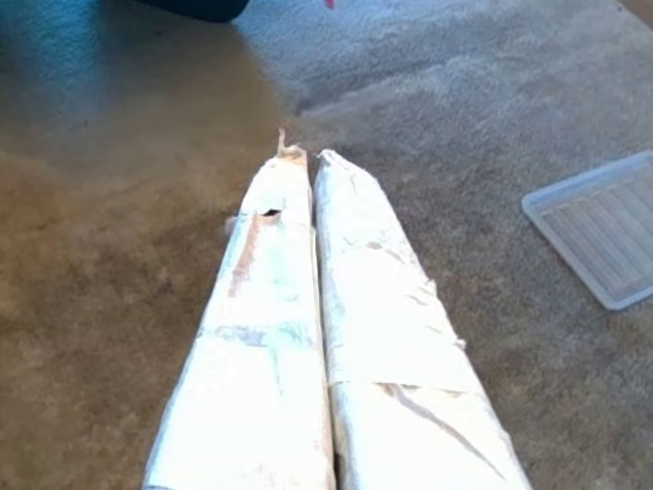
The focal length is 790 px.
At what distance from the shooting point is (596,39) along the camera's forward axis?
135.3cm

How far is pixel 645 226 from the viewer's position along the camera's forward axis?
110.4cm

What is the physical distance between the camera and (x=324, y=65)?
1.14 meters

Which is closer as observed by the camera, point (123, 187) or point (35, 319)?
point (35, 319)

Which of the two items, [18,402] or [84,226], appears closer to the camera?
[18,402]

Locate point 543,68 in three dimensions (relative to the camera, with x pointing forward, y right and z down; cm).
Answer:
(126.7, 33.3, -27.6)

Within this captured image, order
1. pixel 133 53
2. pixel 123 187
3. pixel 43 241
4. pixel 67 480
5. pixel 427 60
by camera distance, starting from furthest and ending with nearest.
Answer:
pixel 427 60 > pixel 133 53 > pixel 123 187 > pixel 43 241 > pixel 67 480

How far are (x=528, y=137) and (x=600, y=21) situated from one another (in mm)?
375

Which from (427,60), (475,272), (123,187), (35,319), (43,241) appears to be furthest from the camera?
(427,60)

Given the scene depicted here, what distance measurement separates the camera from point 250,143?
100.8 centimetres

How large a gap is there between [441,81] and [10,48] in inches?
24.16

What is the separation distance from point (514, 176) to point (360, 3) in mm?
381

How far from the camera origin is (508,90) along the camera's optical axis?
1.21m

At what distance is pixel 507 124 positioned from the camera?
1.16m

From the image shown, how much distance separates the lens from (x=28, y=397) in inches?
29.09

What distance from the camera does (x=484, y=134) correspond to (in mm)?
1136

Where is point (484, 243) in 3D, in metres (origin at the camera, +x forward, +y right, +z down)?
(1.014, 0.192, -0.003)

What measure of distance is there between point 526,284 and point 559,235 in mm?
99

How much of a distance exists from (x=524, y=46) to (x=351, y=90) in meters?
0.34

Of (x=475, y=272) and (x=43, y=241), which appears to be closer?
(x=43, y=241)

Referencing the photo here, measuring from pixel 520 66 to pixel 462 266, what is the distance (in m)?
0.43

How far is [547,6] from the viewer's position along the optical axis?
4.526ft

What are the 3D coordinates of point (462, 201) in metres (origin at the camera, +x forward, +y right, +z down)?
(1.046, 0.171, -0.057)
